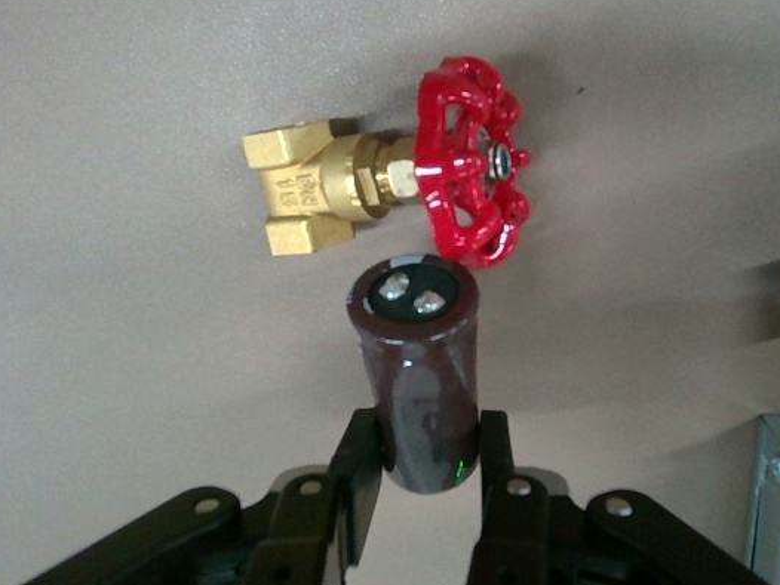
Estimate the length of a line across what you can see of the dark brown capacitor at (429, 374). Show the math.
Actual size ≈ 2.6 cm
Opposite edges: (368, 374), (476, 374)
Size in pixels = 476 − 368 = 108 px
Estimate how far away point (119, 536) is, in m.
0.100
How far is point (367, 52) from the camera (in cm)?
16.2
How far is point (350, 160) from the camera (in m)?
0.145
